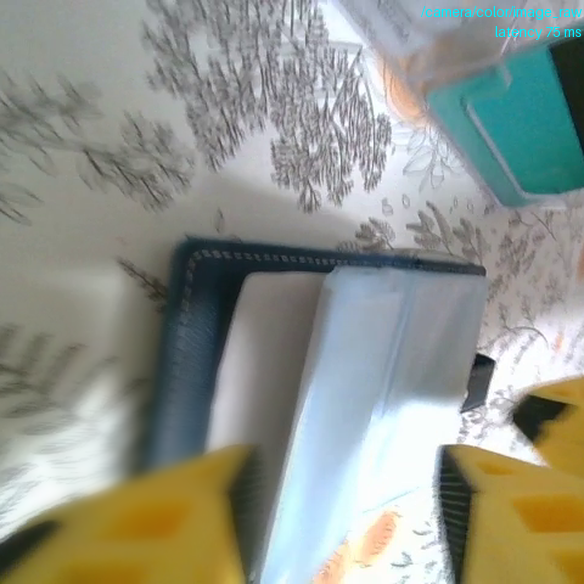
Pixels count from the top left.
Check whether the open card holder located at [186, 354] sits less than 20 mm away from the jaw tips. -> nope
